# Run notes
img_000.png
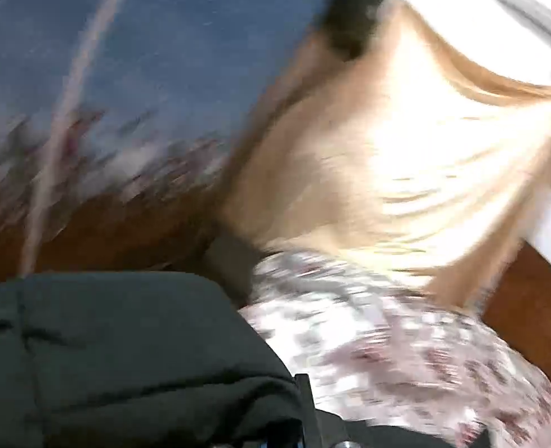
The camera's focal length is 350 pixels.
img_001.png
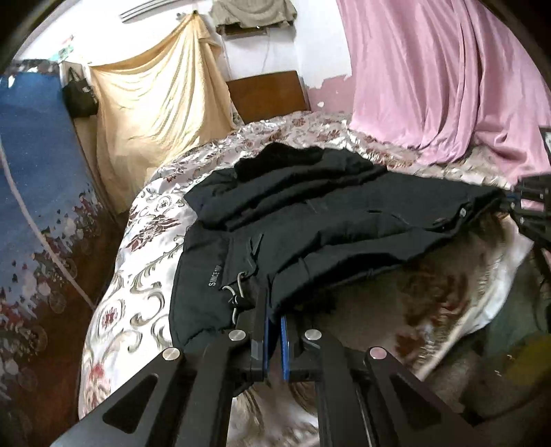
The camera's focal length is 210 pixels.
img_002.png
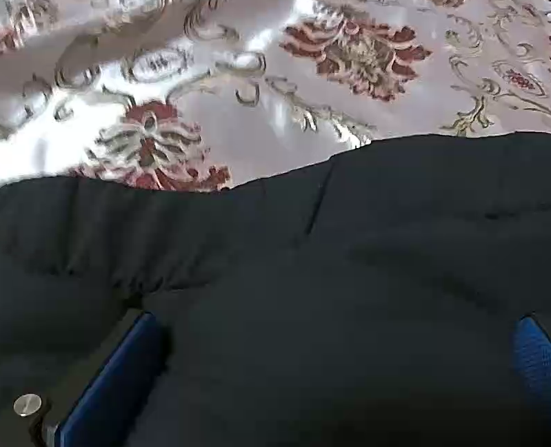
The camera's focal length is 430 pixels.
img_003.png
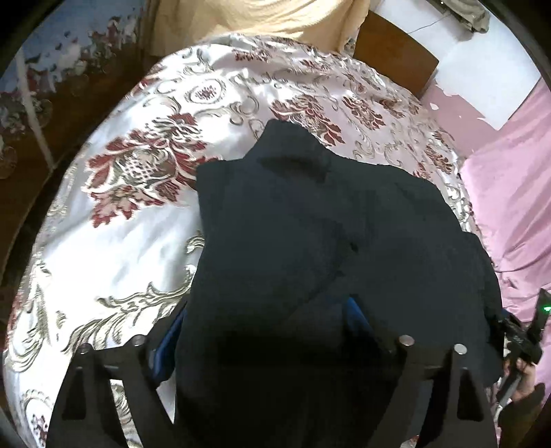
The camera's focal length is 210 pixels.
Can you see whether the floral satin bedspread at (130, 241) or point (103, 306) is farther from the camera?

the floral satin bedspread at (130, 241)

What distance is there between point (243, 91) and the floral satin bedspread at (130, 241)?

31.7 centimetres

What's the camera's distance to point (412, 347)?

6.2 centimetres

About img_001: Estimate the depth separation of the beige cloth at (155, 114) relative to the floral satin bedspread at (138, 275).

89.1 centimetres

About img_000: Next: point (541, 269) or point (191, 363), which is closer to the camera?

point (191, 363)

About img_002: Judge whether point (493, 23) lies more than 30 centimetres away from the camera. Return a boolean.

true

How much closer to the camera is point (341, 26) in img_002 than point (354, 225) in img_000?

73.4 centimetres

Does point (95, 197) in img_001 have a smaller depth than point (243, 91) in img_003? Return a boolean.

false

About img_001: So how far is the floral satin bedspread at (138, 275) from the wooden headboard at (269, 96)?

201.0 centimetres

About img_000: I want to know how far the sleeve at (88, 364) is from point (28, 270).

63.3 centimetres

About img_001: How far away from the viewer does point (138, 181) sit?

121.6 centimetres

